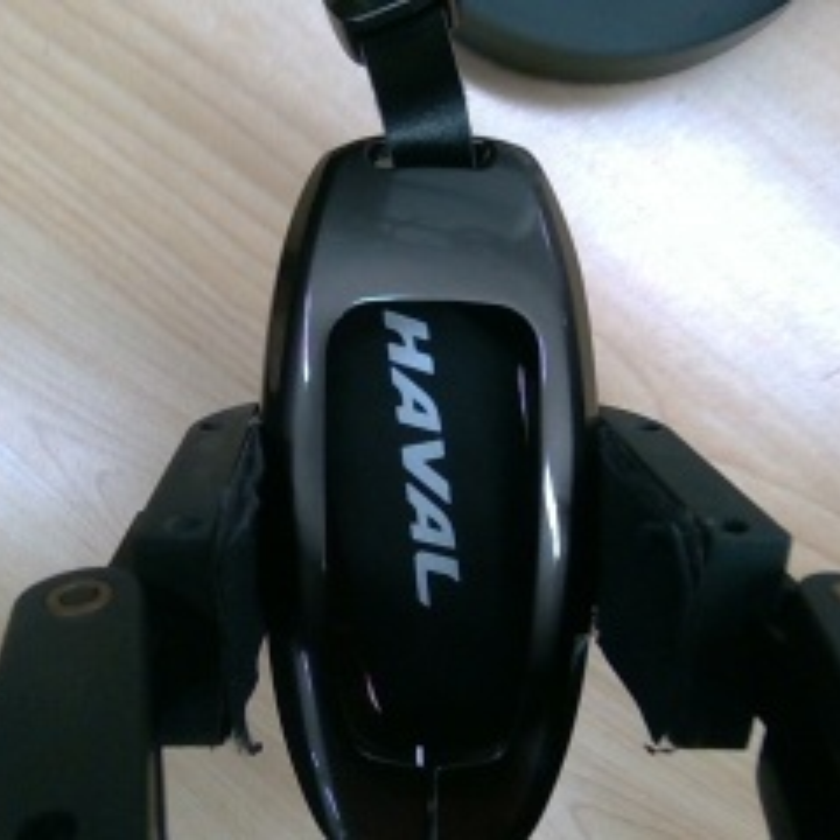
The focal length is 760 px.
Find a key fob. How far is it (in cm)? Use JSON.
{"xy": [432, 358], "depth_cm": 8.8}
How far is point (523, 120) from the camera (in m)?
0.229
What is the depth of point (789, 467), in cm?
23.4
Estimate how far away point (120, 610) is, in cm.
6.6
